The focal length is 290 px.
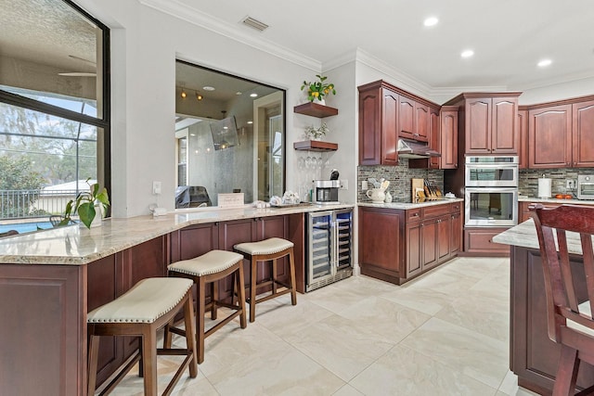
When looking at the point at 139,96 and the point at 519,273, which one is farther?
the point at 139,96

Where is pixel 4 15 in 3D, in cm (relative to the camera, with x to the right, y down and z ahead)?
(-170, -106, 168)

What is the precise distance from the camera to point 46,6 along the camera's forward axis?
195 centimetres

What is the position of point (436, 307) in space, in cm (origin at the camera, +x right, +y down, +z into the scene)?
(138, 108, 284)

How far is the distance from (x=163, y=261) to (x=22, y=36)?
1.75m

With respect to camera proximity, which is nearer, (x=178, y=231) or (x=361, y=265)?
(x=178, y=231)

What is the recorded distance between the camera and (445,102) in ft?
17.3

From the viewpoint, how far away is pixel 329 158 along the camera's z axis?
165 inches

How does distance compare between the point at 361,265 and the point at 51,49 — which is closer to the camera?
the point at 51,49

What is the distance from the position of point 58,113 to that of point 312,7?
7.82 feet

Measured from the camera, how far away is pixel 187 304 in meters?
1.73

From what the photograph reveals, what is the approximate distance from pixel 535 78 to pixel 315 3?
4.31 metres

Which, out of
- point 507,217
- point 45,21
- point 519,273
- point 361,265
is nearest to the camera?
point 519,273

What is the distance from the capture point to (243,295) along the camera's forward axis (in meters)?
2.40

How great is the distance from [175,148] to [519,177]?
18.9ft

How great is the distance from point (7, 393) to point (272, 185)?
2.97m

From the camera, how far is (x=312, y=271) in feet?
10.8

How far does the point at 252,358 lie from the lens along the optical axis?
2014 mm

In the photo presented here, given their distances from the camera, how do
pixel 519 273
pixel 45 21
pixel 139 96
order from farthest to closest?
pixel 139 96 > pixel 45 21 > pixel 519 273

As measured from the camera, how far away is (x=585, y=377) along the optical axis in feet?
4.68

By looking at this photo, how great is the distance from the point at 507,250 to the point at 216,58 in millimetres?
5067

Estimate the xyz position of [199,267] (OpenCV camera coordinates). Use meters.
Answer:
(-0.69, 0.49, 2.04)

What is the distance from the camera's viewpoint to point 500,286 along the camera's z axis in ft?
11.2
